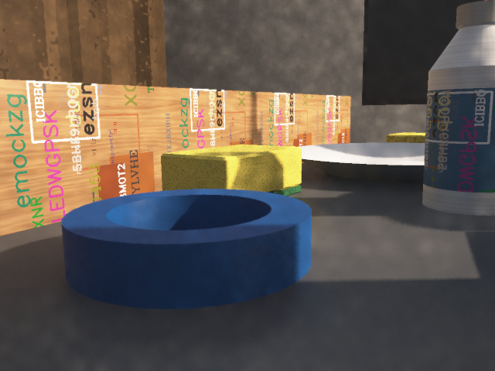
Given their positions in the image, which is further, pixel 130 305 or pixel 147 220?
pixel 147 220

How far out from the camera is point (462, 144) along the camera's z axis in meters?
0.29

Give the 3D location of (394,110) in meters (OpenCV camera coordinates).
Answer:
(1.060, -0.537, 3.286)

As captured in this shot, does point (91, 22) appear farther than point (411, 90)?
Yes

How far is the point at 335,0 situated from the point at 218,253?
354.5 centimetres

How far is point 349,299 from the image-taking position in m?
0.17

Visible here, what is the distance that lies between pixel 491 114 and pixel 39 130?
1.931 ft

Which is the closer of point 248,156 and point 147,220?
point 147,220

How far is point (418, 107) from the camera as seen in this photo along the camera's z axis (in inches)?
126.42

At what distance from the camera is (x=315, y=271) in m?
0.20

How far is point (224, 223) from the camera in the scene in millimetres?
252

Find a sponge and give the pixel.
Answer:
(234,168)

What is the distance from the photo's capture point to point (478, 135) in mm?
289

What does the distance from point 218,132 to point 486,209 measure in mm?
778

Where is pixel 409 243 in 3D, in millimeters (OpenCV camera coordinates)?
(84, 30, 237)

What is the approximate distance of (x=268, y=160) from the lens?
344 mm

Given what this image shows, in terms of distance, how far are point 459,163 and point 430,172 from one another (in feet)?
0.08

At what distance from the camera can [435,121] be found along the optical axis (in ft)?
1.01
